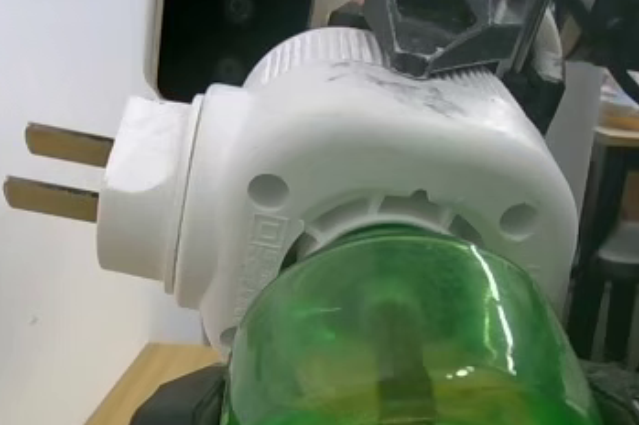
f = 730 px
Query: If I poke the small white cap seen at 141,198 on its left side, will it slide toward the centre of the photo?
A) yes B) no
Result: A
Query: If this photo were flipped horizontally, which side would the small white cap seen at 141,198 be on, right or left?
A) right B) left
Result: A
